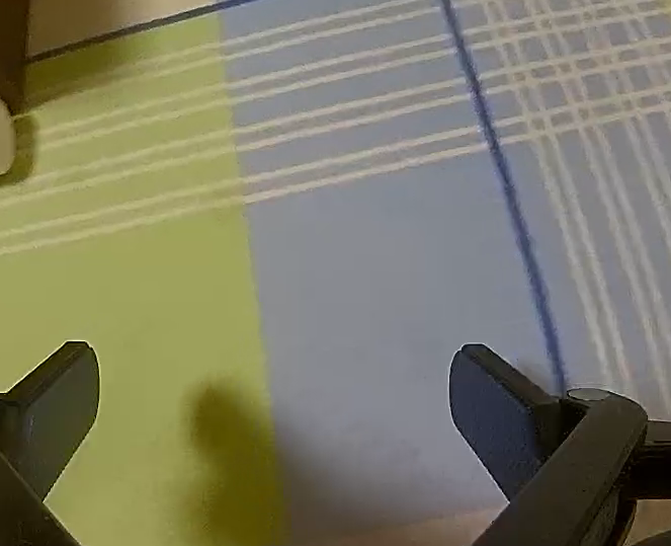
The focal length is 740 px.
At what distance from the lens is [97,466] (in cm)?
20.0

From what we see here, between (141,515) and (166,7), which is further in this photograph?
(166,7)

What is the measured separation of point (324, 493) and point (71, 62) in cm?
16.9

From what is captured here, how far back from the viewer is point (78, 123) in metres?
0.24

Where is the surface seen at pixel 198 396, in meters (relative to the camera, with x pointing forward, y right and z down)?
(0.205, -0.037, 0.034)

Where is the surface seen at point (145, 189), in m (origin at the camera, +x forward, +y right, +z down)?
(0.228, -0.059, -0.025)

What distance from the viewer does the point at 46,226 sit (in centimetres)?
22.8

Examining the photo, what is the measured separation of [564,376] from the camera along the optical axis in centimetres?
19.5

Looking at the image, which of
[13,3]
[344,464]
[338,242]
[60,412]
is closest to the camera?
[60,412]

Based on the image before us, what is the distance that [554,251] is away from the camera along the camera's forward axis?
0.21m

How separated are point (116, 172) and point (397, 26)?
10.3 centimetres

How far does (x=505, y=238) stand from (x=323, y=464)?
0.260 ft

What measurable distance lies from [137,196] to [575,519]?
185 mm

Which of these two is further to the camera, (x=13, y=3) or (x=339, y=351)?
(x=13, y=3)

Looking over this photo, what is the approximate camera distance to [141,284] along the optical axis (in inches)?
8.57

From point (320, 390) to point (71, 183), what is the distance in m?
0.10

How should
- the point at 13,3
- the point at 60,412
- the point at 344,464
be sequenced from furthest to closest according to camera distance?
the point at 13,3, the point at 344,464, the point at 60,412

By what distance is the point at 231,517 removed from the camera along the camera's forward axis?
19.3cm

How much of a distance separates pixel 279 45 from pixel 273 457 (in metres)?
0.13

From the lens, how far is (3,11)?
23.4 cm

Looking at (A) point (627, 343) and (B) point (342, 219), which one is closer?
(A) point (627, 343)

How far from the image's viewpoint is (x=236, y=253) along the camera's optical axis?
21.8cm

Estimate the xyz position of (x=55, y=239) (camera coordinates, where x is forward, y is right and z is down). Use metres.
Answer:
(0.227, -0.088, -0.009)
